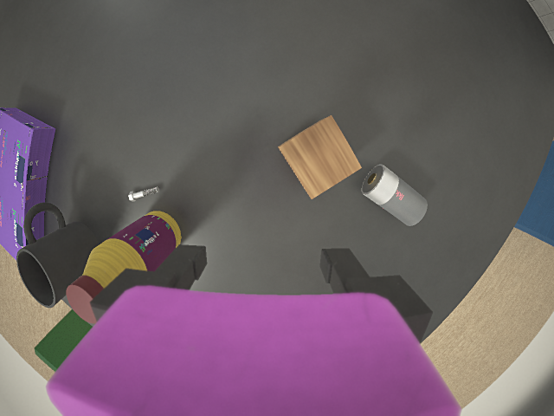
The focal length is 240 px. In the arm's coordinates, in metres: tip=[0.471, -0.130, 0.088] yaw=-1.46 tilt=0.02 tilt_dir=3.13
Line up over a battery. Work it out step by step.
Battery: at (394, 195)
Spot straight below the gripper: (267, 205)
Error right in the picture ≈ 0.111 m
Error up in the picture ≈ 0.020 m
Picture right, in the arm's axes = (cos(yaw), sin(yaw)) = (cos(-1.46), sin(-1.46)) = (0.111, -0.994)
Picture up, in the arm's axes = (-sin(yaw), cos(yaw)) = (0.994, 0.111)
Move = error right × picture right + error up × picture up = 0.111 × (0.111, -0.994) + 0.020 × (0.994, 0.111) = (0.032, -0.108) m
Goal = tip + move = (0.471, -0.130) + (0.032, -0.108) = (0.503, -0.238) m
Length of the move = √(0.032² + (-0.108)²) = 0.113 m
Lined up already (within 0.02 m)? 0.113 ≥ 0.02, so no
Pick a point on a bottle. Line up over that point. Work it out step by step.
Bottle: at (122, 253)
Spot straight below the gripper: (267, 205)
Error right in the picture ≈ -0.100 m
Error up in the picture ≈ -0.013 m
Picture right, in the arm's axes = (cos(yaw), sin(yaw)) = (cos(-1.46), sin(-1.46)) = (0.111, -0.994)
Picture up, in the arm's axes = (-sin(yaw), cos(yaw)) = (0.994, 0.111)
Move = error right × picture right + error up × picture up = -0.100 × (0.111, -0.994) + (-0.013) × (0.994, 0.111) = (-0.024, 0.098) m
Goal = tip + move = (0.471, -0.130) + (-0.024, 0.098) = (0.447, -0.032) m
Length of the move = √((-0.024)² + 0.098²) = 0.101 m
Lined up already (within 0.02 m)? 0.101 ≥ 0.02, so no
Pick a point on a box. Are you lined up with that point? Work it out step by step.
Box: at (22, 175)
Spot straight below the gripper: (267, 205)
Error right in the picture ≈ -0.302 m
Error up in the picture ≈ 0.043 m
Picture right, in the arm's axes = (cos(yaw), sin(yaw)) = (cos(-1.46), sin(-1.46)) = (0.111, -0.994)
Picture up, in the arm's axes = (-sin(yaw), cos(yaw)) = (0.994, 0.111)
Move = error right × picture right + error up × picture up = -0.302 × (0.111, -0.994) + 0.043 × (0.994, 0.111) = (0.009, 0.305) m
Goal = tip + move = (0.471, -0.130) + (0.009, 0.305) = (0.480, 0.175) m
Length of the move = √(0.009² + 0.305²) = 0.305 m
Lined up (within 0.02 m)? 0.305 ≥ 0.02, so no
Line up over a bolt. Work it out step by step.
Bolt: at (142, 193)
Spot straight below the gripper: (267, 205)
Error right in the picture ≈ -0.126 m
Error up in the picture ≈ 0.012 m
Picture right, in the arm's axes = (cos(yaw), sin(yaw)) = (cos(-1.46), sin(-1.46)) = (0.111, -0.994)
Picture up, in the arm's axes = (-sin(yaw), cos(yaw)) = (0.994, 0.111)
Move = error right × picture right + error up × picture up = -0.126 × (0.111, -0.994) + 0.012 × (0.994, 0.111) = (-0.002, 0.127) m
Goal = tip + move = (0.471, -0.130) + (-0.002, 0.127) = (0.469, -0.003) m
Length of the move = √((-0.002)² + 0.127²) = 0.127 m
Lined up already (within 0.02 m)? 0.127 ≥ 0.02, so no
